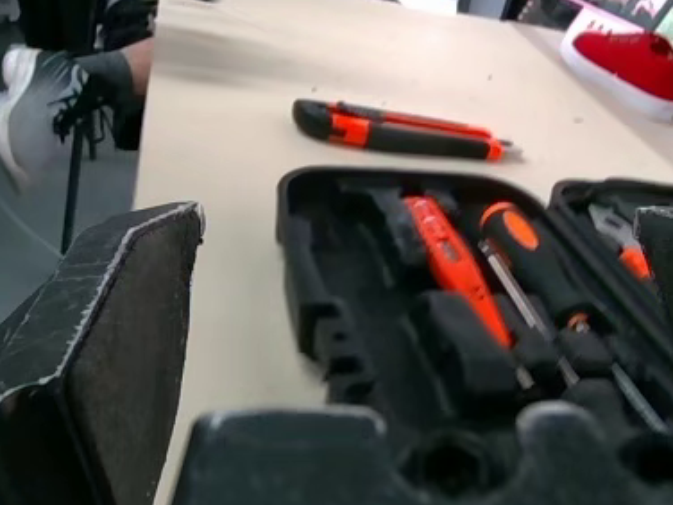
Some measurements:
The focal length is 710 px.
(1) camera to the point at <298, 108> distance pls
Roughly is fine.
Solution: approximately 18 in
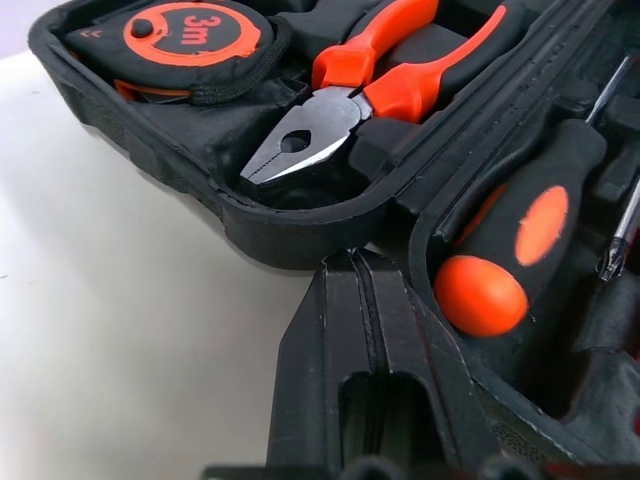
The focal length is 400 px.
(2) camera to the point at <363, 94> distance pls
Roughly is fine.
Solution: approximately 5 in
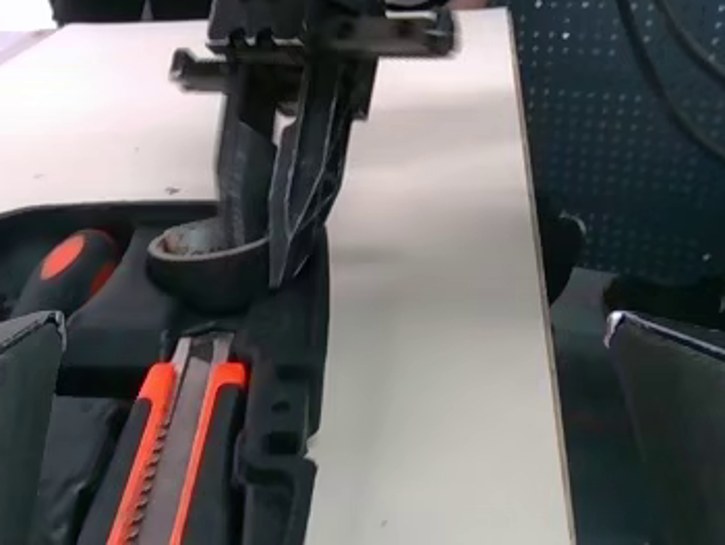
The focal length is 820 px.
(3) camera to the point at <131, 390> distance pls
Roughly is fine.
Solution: approximately 9 in
